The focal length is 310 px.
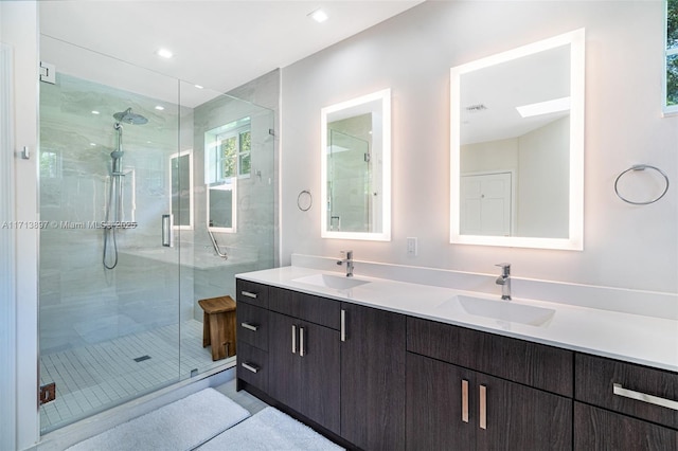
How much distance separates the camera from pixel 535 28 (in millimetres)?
1570

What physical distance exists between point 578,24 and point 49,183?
335cm

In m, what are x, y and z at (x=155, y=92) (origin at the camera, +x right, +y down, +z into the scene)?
(-1.69, -1.22, 2.83)

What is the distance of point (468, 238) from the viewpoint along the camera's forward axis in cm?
178

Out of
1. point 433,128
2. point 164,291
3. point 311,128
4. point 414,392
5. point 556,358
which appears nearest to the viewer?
point 556,358

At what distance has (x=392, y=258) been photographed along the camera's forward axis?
2.11 m

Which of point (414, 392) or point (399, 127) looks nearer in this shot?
point (414, 392)

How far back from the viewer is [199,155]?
10.0ft

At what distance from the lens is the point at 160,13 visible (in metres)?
2.02

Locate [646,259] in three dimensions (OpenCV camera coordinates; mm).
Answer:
(1310, 147, 1307)

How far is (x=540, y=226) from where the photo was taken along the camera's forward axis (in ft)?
5.13

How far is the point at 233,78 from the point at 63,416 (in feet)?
9.52

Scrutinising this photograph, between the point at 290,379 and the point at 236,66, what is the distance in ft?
8.58

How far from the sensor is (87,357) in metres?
2.50

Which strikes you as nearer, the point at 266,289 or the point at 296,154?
the point at 266,289

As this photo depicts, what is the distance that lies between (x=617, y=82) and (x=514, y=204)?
668mm

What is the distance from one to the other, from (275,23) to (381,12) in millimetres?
730

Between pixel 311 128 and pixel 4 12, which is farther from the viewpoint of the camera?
pixel 311 128

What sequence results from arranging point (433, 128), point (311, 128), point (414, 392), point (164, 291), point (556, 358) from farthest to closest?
point (164, 291) → point (311, 128) → point (433, 128) → point (414, 392) → point (556, 358)

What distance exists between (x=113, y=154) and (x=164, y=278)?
1252 mm

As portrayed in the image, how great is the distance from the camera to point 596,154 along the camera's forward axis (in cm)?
141

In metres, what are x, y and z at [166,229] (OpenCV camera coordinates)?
(-1.67, 0.04, 2.97)

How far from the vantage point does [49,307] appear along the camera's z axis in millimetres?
2318
